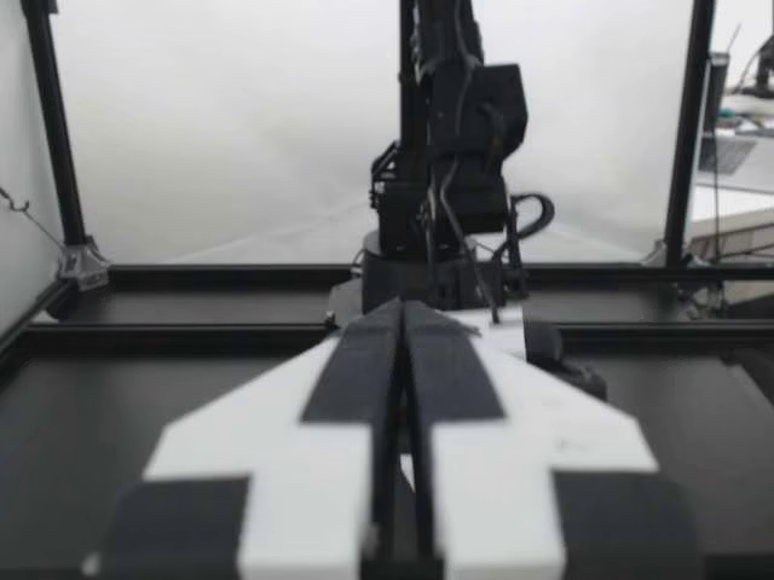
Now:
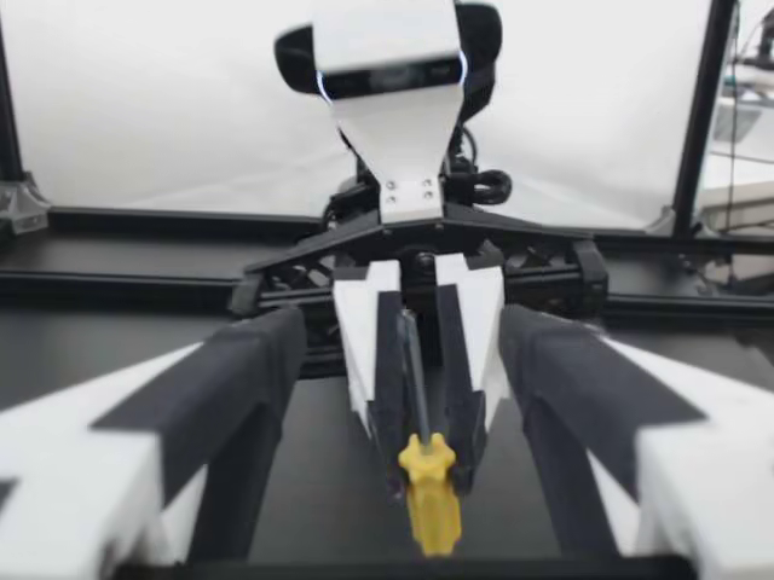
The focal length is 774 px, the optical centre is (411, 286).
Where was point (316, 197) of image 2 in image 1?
[346, 246]
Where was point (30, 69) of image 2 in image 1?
[89, 146]
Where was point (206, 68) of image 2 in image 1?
[241, 136]
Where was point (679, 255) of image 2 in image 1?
[672, 284]
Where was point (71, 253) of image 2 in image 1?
[132, 306]
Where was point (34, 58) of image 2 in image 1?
[92, 136]
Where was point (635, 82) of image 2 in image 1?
[625, 131]
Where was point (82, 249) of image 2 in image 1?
[141, 302]
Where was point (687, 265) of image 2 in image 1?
[680, 293]
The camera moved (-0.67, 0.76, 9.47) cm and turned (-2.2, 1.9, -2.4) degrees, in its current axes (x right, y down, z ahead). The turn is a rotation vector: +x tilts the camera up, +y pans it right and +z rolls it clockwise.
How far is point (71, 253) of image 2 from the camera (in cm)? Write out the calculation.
In image 1: (132, 306)
Lens distortion: small
Corrected for the turn = (132, 306) rotated by (2.2, -1.9, 2.4) degrees = (103, 264)
Disparity in x = 103 − 71 = 32 px
Pixels from centre = 103 − 411 = -308 px
Depth = (focal length × move right − pixels from centre × move ahead) ÷ disparity = (774 × (-0.67) − (-308) × 9.47) ÷ 32 = (-518.58 − (-2916.76)) ÷ 32 = 2398.18 ÷ 32 = 74.9 cm
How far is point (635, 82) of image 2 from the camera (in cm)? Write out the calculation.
In image 1: (625, 131)
Lens distortion: small
Corrected for the turn = (625, 131) rotated by (2.2, -1.9, 2.4) degrees = (606, 110)
Disparity in x = 606 − 635 = -29 px
Pixels from centre = 606 − 411 = 195 px
Depth = (focal length × move right − pixels from centre × move ahead) ÷ disparity = (774 × (-0.67) − 195 × 9.47) ÷ (-29) = (-518.58 − 1846.65) ÷ (-29) = -2365.23 ÷ (-29) = 81.6 cm
